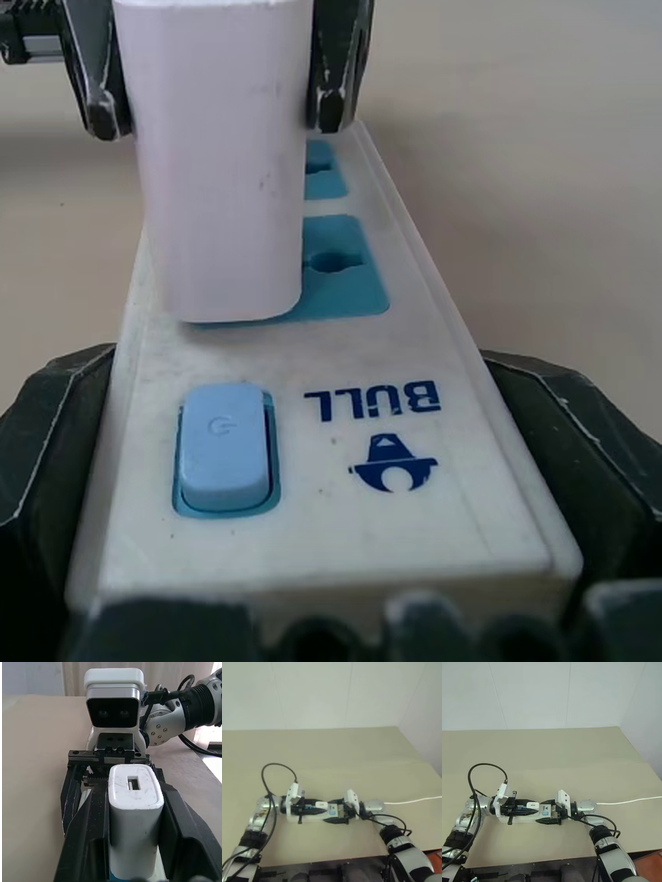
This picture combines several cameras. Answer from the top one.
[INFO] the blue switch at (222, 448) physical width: 1.2 centimeters
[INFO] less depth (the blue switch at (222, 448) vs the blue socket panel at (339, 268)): The blue switch
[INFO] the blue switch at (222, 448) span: 1.7 centimeters
